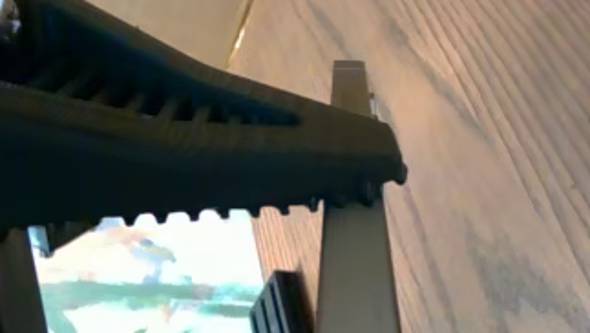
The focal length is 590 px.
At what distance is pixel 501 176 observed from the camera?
287mm

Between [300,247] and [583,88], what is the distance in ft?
0.88

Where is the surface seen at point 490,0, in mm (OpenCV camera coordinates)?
(104, -87, 322)

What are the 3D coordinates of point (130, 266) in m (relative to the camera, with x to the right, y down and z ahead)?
(-0.274, 0.167, 0.984)

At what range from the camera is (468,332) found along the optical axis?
0.28 m

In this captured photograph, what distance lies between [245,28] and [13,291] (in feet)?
2.04

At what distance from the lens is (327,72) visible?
0.49 m

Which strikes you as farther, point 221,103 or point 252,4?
point 252,4

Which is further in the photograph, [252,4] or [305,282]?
[252,4]

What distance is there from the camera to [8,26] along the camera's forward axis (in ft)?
0.30

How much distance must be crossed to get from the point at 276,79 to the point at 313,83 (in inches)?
3.52

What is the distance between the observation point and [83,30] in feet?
0.31

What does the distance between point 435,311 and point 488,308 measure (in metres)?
0.04

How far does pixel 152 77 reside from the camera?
93 millimetres

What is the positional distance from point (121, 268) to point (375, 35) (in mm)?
706

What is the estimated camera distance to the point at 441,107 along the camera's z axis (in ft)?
1.12

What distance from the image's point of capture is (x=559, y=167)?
25.6 cm

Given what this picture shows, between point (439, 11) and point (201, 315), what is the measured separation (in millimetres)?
867

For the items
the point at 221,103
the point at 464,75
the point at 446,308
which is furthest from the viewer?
the point at 464,75

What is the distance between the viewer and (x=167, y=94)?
0.09 metres

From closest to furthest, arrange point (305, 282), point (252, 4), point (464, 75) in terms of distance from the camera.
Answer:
point (464, 75) < point (305, 282) < point (252, 4)

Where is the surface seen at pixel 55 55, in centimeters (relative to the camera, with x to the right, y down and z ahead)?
(-3.8, -1.7, 9.7)

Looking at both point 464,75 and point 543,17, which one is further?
point 464,75
